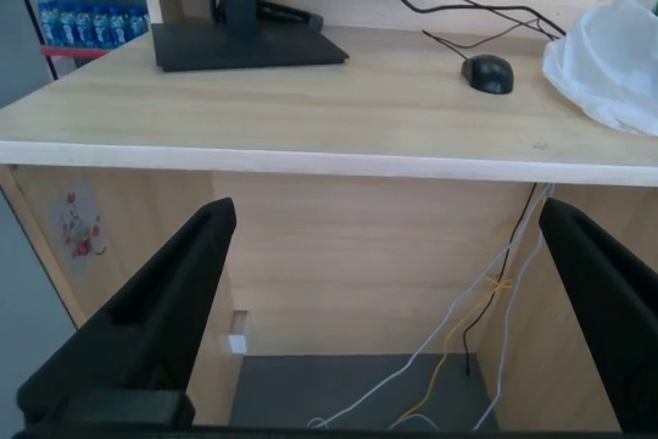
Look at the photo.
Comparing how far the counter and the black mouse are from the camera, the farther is the black mouse.
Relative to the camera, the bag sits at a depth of 36.3 centimeters.
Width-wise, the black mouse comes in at 6.0 centimeters.
